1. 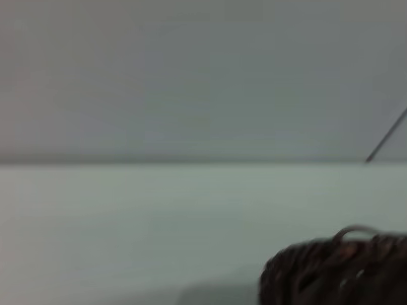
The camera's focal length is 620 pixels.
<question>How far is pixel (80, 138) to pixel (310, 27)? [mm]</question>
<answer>169mm</answer>
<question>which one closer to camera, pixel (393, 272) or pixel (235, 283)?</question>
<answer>Pixel (393, 272)</answer>
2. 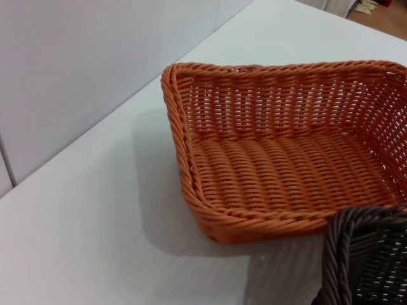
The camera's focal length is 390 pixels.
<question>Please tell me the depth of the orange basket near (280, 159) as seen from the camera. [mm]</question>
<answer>440mm</answer>
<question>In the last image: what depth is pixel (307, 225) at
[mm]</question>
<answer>287mm</answer>
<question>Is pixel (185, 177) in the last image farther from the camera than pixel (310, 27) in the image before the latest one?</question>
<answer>No</answer>
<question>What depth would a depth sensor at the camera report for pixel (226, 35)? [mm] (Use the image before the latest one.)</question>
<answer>389mm</answer>
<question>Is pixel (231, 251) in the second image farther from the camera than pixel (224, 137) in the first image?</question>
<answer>No</answer>
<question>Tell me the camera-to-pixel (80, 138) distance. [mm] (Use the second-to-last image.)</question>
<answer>422mm</answer>
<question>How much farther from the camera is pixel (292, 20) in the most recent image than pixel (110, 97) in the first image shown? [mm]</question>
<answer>294mm</answer>
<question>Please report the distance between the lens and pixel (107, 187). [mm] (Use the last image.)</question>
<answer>395mm</answer>
